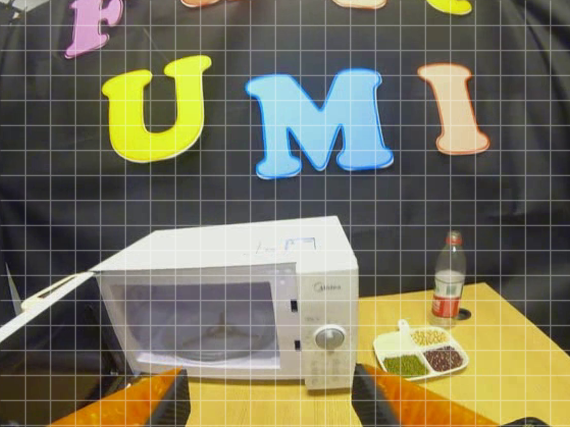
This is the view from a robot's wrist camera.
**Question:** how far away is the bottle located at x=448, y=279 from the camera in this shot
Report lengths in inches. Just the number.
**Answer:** 22.8

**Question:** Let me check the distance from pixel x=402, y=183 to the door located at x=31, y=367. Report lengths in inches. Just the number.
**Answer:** 33.2

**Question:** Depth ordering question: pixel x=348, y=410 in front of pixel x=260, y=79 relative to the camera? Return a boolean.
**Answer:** true

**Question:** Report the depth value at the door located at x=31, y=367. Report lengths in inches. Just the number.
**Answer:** 9.6

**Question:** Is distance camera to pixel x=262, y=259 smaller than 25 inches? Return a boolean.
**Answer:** true

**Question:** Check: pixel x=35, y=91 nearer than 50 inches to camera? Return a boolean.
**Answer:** true

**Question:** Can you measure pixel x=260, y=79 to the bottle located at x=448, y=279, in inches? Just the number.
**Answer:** 27.3

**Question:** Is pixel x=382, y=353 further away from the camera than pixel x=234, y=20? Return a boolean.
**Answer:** false

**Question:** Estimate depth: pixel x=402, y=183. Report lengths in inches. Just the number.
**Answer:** 30.9

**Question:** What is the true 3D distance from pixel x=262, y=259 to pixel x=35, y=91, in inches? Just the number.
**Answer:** 38.0

